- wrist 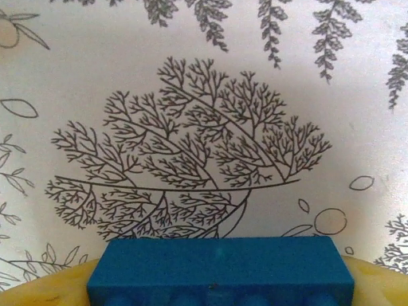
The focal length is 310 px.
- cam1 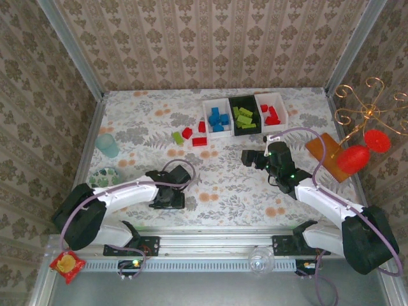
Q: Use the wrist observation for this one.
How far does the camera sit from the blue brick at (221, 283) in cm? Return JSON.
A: {"result_cm": 7.3}
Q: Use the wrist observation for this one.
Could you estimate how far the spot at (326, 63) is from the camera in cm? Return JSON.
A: {"result_cm": 7.2}
